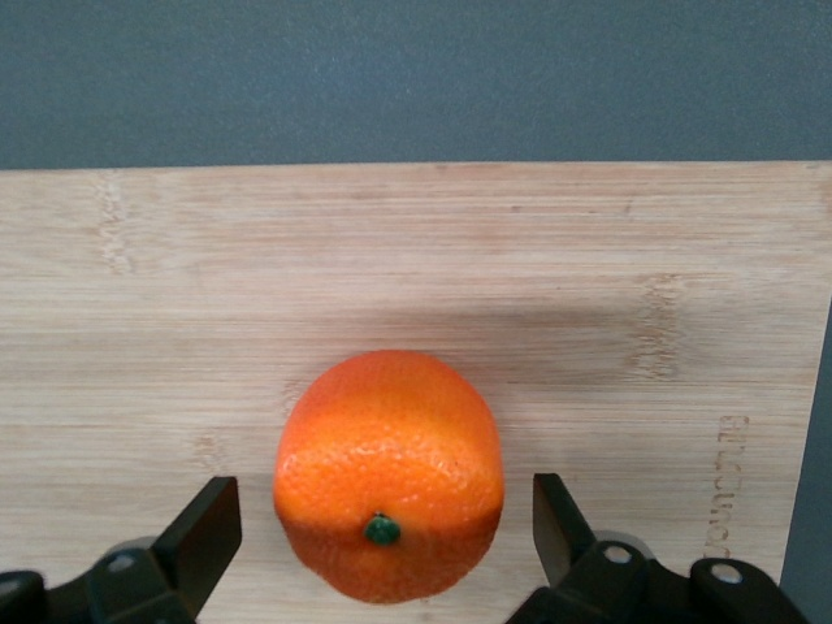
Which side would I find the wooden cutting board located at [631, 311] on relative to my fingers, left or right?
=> Right
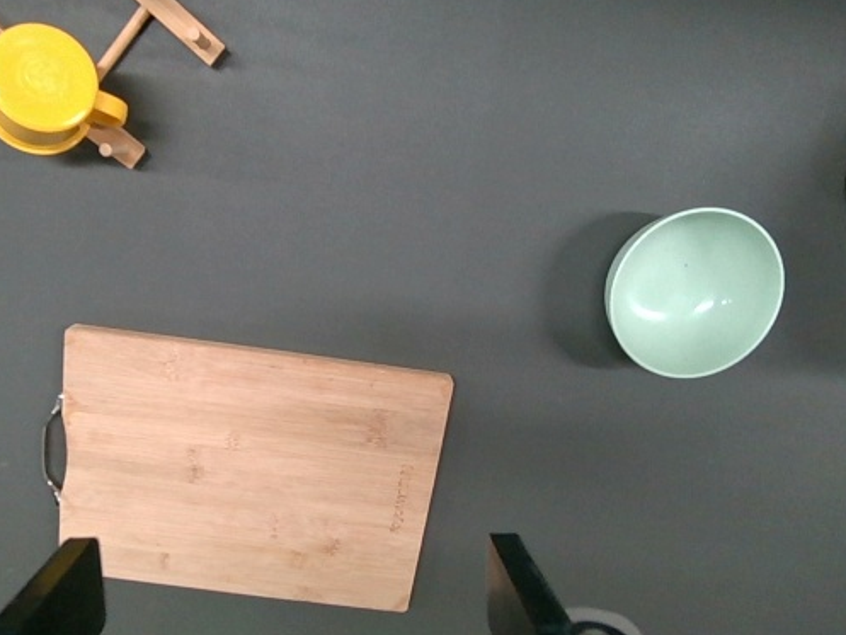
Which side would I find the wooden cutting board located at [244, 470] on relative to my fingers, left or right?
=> Left
